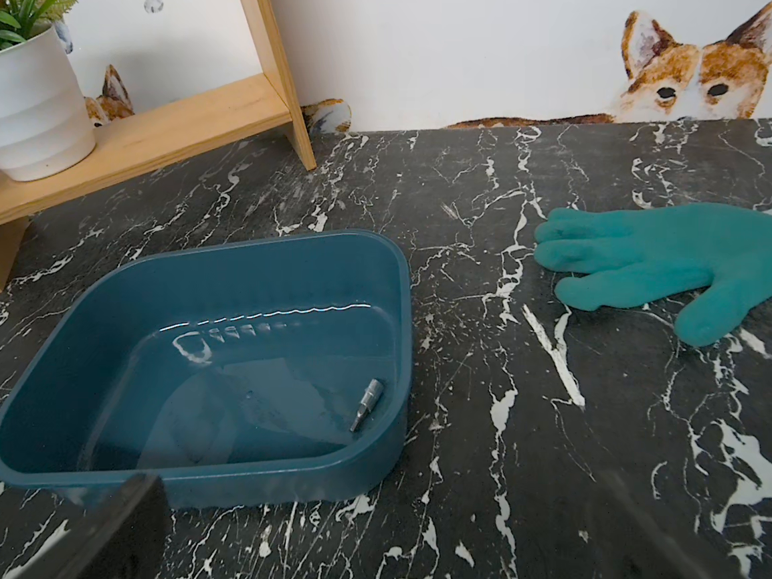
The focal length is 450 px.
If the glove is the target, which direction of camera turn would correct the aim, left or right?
Right
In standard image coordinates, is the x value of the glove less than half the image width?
No
